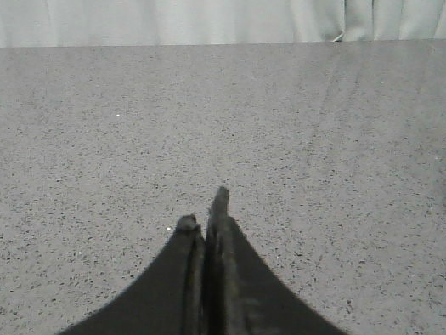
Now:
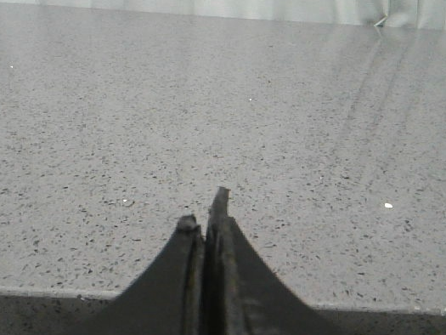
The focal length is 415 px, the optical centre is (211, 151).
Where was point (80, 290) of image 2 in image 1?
out of view
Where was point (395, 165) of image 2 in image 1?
[343, 232]
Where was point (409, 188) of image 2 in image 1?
[354, 259]
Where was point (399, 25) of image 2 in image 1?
[356, 39]
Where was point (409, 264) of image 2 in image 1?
out of view
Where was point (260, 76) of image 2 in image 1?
[225, 128]
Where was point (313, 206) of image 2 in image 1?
hidden
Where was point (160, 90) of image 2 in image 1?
[133, 158]
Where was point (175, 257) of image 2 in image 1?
on the gripper
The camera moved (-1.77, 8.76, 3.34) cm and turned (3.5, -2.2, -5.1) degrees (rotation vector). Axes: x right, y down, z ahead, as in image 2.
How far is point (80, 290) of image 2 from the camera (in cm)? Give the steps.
Match in image 1: out of view, so can't triangulate
Depth ≈ 18.7 cm
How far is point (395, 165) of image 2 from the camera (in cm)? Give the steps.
Match in image 1: (343, 232)
Lens distortion: small
Corrected for the turn = (343, 232) rotated by (-3.5, 2.2, 5.1) degrees = (354, 272)
Disparity in y = 272 - 165 = 107 px
Pixels from centre = 272 - 151 = 121 px
Depth = (focal length * move down - pixels from centre * move ahead) / disparity = (415 * 8.76 - 121 * 3.34) / 107 = (3635.4 - 404.14) / 107 = 3231.26 / 107 = 30.2 cm
